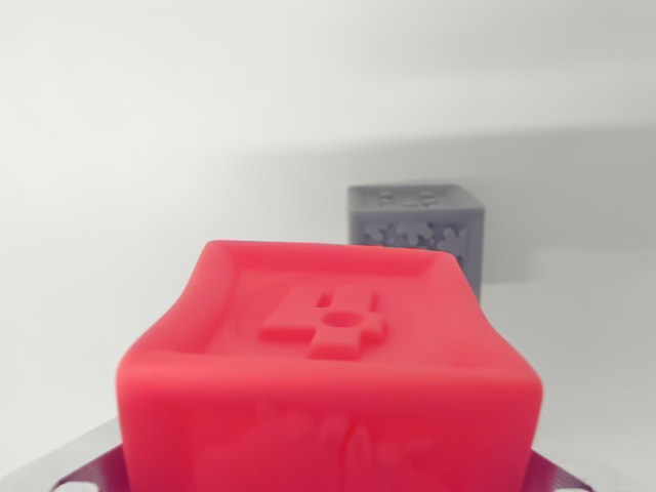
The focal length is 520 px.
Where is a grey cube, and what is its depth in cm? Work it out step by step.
Pixel: (441, 217)
Endpoints: (349, 234), (481, 241)
Apparent size = √((481 − 349)² + (241 − 234)²) = 132 px
Real size ≈ 5.4 cm
Depth = focal length × real size ÷ apparent size = 520 × 5.4 ÷ 132 = 21.3 cm
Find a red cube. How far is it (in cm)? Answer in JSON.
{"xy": [242, 415], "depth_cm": 7.0}
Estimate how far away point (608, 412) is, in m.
0.29
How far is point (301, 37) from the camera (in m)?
0.24
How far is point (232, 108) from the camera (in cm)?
24.6
